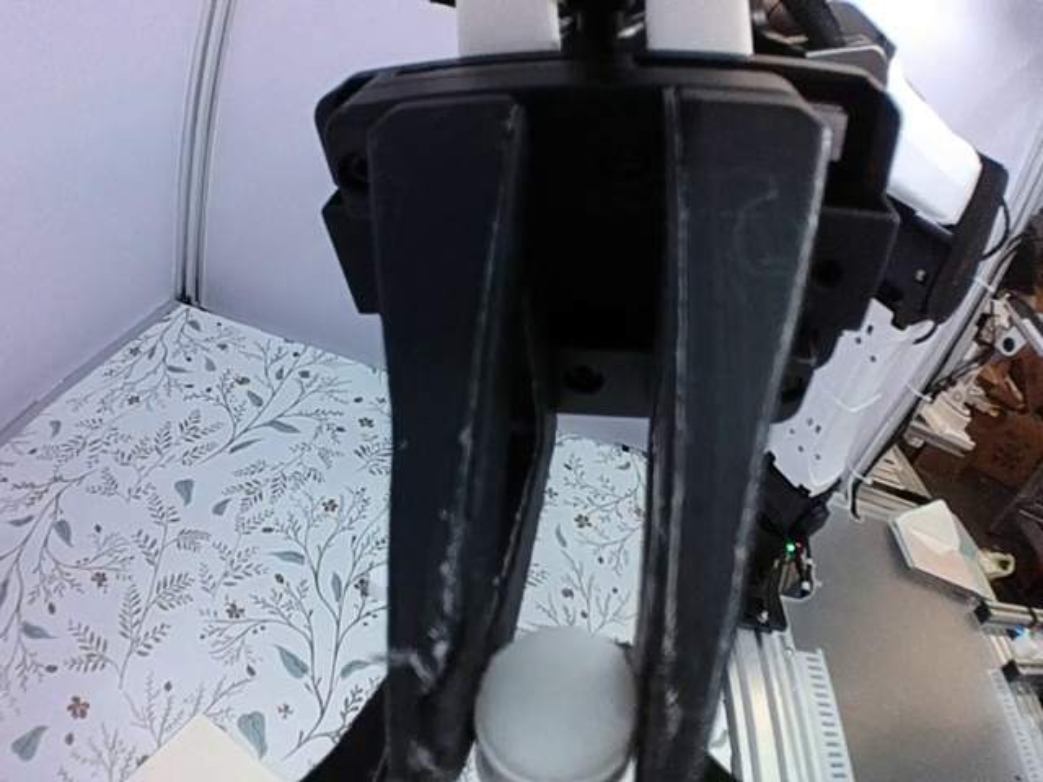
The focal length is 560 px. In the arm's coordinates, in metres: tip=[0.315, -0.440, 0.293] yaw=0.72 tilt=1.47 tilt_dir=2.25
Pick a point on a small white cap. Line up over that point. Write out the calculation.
Small white cap: pixel (580, 688)
Going straight down, the gripper lands at: (519, 665)
Error right in the picture ~ -0.005 m (as if seen from straight overhead; perspective puts the point's pixel right of the landing spot)
Error up in the picture ~ -0.024 m
Picture right, in the arm's axes = (cos(yaw), sin(yaw)) = (cos(0.72), sin(0.72)) = (0.752, 0.659)
Picture up, in the arm's axes = (-sin(yaw), cos(yaw)) = (-0.659, 0.752)
Move = error right * picture right + error up * picture up = -0.005 * (0.752, 0.659) + (-0.024) * (-0.659, 0.752) = (0.012, -0.021) m
Goal = tip + move = (0.315, -0.440) + (0.012, -0.021) = (0.327, -0.461) m
Length of the move = sqrt(0.012**2 + (-0.021)**2) = 0.024 m
Lined up before moving (within 0.02 m)? 0.024 >= 0.02, so no
